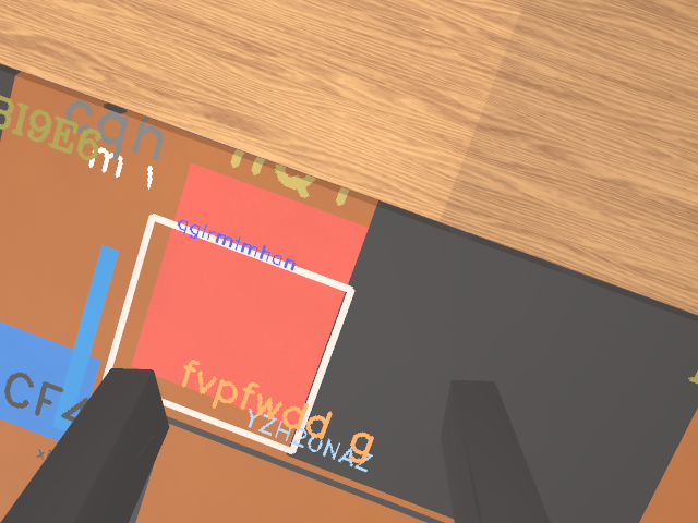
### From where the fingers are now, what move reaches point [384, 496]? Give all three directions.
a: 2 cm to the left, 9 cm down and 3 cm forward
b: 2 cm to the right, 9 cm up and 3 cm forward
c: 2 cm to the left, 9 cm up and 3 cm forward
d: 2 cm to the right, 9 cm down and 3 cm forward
d

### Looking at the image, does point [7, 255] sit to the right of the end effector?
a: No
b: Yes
a

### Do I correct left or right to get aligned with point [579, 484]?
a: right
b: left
a

